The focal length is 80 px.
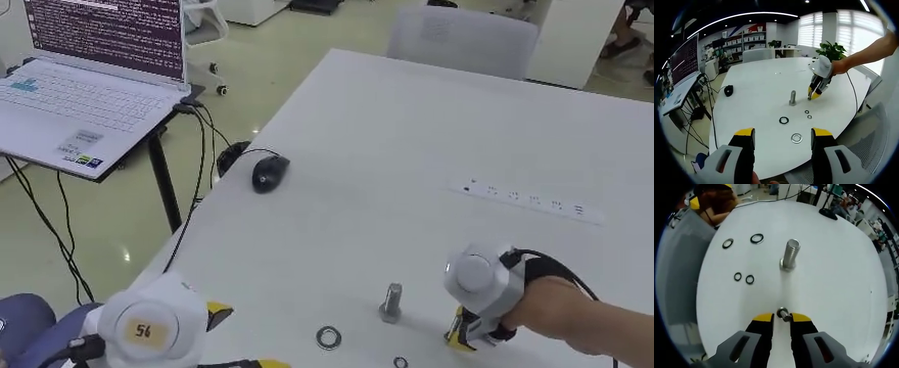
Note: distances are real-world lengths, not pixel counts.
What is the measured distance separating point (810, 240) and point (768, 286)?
0.521ft

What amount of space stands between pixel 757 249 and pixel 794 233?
0.359ft

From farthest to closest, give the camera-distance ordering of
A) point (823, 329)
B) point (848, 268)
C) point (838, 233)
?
point (838, 233), point (848, 268), point (823, 329)

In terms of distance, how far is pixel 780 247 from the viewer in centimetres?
17.8

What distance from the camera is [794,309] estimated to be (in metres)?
0.137

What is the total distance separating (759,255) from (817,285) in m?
0.139

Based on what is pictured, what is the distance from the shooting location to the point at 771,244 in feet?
0.592

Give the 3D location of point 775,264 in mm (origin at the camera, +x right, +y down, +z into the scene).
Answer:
(-2, -24, 164)

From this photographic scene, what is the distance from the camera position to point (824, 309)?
5.35 inches

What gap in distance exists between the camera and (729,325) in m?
0.121

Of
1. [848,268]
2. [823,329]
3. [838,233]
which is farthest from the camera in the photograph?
[838,233]

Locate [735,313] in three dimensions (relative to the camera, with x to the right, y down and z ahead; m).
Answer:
(-0.079, 0.071, 0.130)

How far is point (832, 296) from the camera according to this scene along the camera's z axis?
0.475ft

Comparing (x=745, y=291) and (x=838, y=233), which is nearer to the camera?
(x=745, y=291)

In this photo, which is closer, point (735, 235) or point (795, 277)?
point (795, 277)

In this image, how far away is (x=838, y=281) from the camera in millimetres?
156

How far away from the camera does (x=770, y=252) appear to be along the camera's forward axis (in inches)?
6.81

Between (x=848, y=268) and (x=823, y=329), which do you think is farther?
(x=848, y=268)

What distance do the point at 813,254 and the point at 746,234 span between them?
181 millimetres

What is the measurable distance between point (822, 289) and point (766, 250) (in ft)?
0.484

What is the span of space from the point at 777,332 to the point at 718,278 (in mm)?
168

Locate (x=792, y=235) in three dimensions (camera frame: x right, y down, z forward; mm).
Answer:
(40, -107, 193)

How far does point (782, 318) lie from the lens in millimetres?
118
